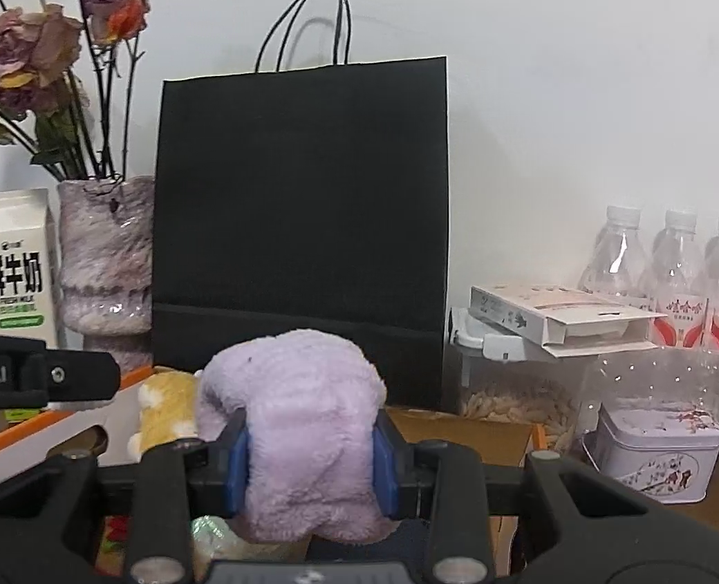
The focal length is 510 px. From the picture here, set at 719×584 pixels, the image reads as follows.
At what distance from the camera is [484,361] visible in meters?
0.376

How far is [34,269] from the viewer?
1.346ft

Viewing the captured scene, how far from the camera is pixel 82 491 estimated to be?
71mm

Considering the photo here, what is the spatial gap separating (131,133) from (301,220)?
0.937ft

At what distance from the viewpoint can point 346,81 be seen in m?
0.360

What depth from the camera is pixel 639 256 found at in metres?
0.423

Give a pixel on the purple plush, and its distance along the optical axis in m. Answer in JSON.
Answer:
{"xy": [303, 424], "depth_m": 0.118}

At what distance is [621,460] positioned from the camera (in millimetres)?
338

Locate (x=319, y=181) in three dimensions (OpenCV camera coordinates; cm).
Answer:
(-2.9, -8.2, 37.7)

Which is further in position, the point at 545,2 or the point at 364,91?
the point at 545,2

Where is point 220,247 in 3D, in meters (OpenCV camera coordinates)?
(-0.112, -0.036, 0.405)

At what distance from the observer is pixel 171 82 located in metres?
0.397

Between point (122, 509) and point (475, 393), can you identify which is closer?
point (122, 509)

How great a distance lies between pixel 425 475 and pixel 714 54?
52.2 cm

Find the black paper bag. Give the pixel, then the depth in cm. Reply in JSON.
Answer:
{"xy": [303, 216], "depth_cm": 38.4}

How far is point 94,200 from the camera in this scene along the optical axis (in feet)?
1.329

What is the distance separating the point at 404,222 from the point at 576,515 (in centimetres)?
30.5

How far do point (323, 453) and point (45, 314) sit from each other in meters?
0.421

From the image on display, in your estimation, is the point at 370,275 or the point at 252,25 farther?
the point at 252,25
